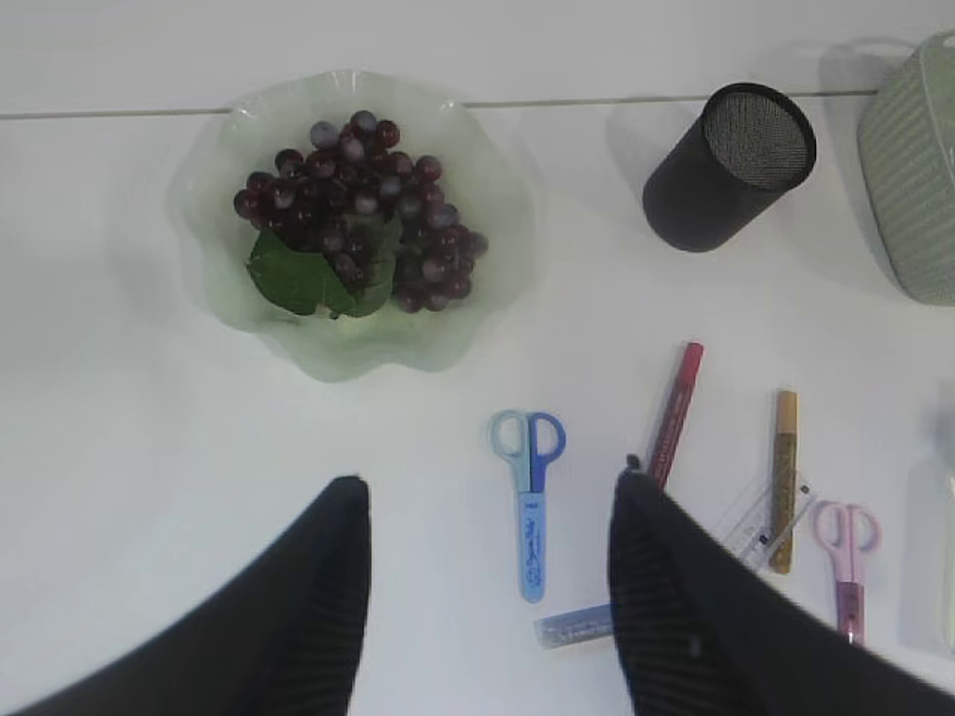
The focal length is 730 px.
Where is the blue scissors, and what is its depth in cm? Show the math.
Location: (528, 466)
Edges: (527, 413), (527, 600)
Apparent size = 600 - 413 = 187 px
Real size ≈ 12.1 cm
Distance = focal length * real size / apparent size = 730 * 12.1 / 187 = 47.2 cm
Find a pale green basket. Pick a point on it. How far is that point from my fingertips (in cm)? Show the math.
Where the fingertips would meet: at (492, 526), depth ≈ 12.0 cm
Pale green basket: at (906, 130), depth ≈ 56.3 cm
Ahead = object depth - fingertip depth = 56.3 - 12.0 = 44.3 cm
Right of the fingertips ≈ 32.3 cm
Down from the fingertips ≈ -18.6 cm
Distance = sqrt(ahead^2 + right^2 + down^2) = sqrt(44.3^2 + 32.3^2 + (-18.6)^2) = 57.9 cm
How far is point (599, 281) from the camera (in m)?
0.55
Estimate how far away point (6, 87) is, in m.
0.51
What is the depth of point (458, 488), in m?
0.49
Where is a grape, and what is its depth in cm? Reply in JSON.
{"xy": [323, 133], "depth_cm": 47.0}
